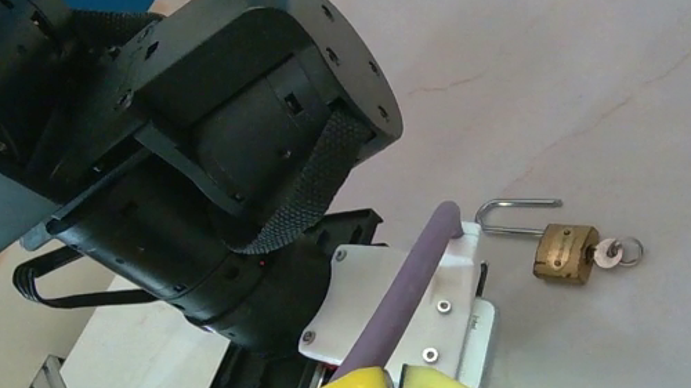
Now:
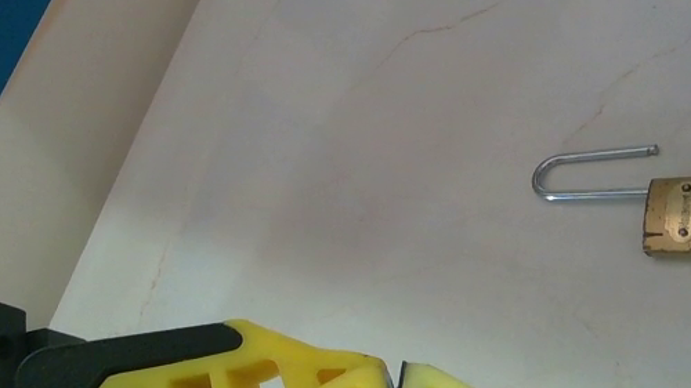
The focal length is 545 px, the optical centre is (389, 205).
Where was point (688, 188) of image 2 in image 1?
[568, 233]
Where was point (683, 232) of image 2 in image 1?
[557, 263]
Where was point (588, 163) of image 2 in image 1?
[515, 207]
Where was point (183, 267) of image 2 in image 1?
hidden
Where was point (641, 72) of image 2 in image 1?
[562, 144]
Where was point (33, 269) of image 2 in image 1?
hidden
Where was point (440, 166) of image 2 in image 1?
[417, 197]
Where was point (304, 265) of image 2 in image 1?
hidden
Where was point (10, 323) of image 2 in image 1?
moved
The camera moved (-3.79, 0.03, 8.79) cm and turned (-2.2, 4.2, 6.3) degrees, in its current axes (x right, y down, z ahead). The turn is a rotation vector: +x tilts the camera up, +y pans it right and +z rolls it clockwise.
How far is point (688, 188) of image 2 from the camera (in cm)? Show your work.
Same point in image 1: (568, 233)
Lens distortion: small
Corrected for the turn = (568, 233) rotated by (2.2, -4.2, -6.3) degrees = (525, 195)
Disparity in x = 525 - 688 = -163 px
Pixels from centre = 525 - 389 = 136 px
Depth = (focal length * move right - pixels from centre * move ahead) / disparity = (545 * (-3.79) - 136 * 8.79) / (-163) = (-2065.55 - 1195.44) / (-163) = -3260.99 / (-163) = 20.0 cm
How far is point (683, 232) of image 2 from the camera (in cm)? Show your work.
Same point in image 1: (557, 263)
Lens distortion: small
Corrected for the turn = (557, 263) rotated by (2.2, -4.2, -6.3) degrees = (518, 225)
Disparity in x = 518 - 683 = -165 px
Pixels from centre = 518 - 389 = 129 px
Depth = (focal length * move right - pixels from centre * move ahead) / disparity = (545 * (-3.79) - 129 * 8.79) / (-165) = (-2065.55 - 1133.91) / (-165) = -3199.46 / (-165) = 19.4 cm
